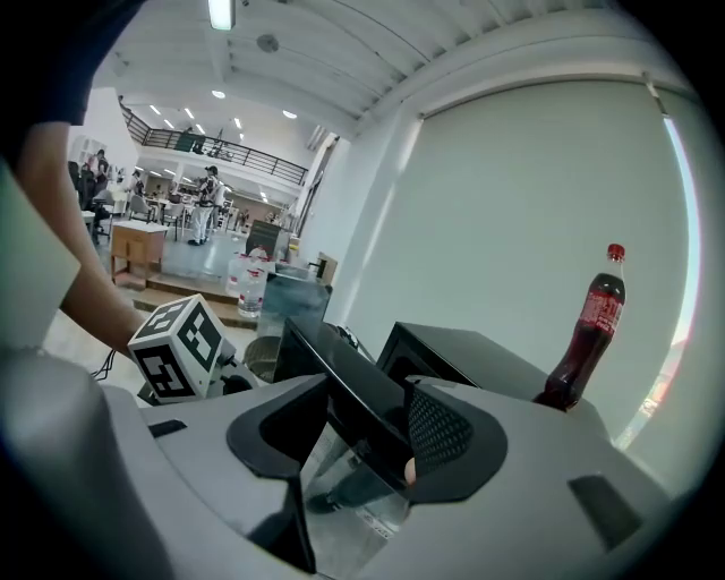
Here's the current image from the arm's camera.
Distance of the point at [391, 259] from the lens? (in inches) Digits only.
44.9
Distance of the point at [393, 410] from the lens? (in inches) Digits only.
3.5
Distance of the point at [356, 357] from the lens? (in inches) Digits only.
4.6
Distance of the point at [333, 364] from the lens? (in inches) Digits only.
4.2
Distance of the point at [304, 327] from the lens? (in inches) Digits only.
4.9
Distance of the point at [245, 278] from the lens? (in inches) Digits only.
61.4
